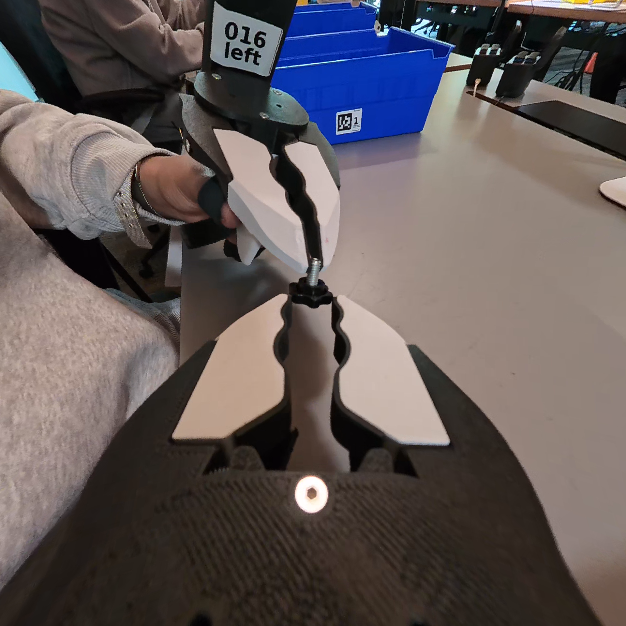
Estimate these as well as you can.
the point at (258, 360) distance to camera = 0.087 metres
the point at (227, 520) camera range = 0.047 metres
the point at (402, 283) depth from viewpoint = 0.241 metres
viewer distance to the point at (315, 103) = 0.370 metres
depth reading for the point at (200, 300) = 0.239 metres
